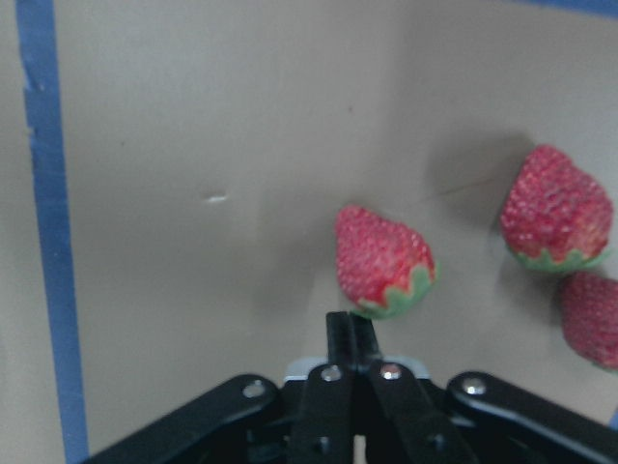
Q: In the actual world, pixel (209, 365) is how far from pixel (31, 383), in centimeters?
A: Close to 6.7 cm.
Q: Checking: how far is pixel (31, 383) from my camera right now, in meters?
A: Roughly 0.171 m.
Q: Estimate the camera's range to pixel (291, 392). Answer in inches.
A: Maybe 4.1 in.
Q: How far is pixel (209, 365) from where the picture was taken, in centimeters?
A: Depth: 17.4 cm.
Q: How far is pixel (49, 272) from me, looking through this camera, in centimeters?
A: Pixel (49, 272) sits about 15.2 cm away.
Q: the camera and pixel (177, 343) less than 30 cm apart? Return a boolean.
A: True
